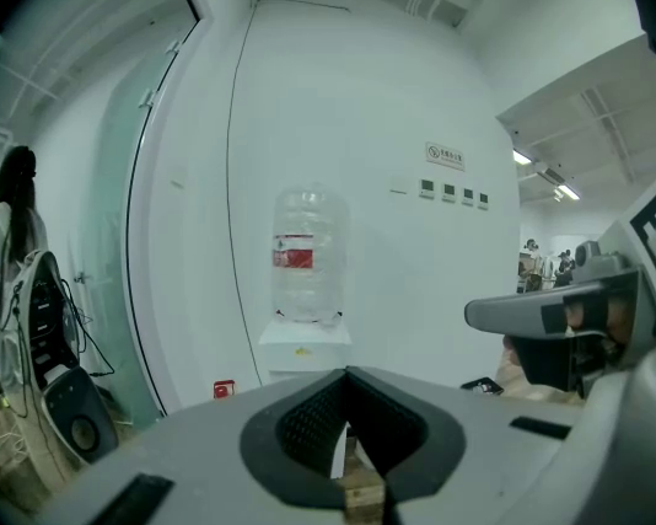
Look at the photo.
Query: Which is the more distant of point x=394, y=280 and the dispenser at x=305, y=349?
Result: It would be point x=394, y=280.
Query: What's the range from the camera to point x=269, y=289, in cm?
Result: 76.0 cm.
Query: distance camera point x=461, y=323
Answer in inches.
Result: That's 34.2 in.
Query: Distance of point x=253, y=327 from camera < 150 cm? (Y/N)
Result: Y
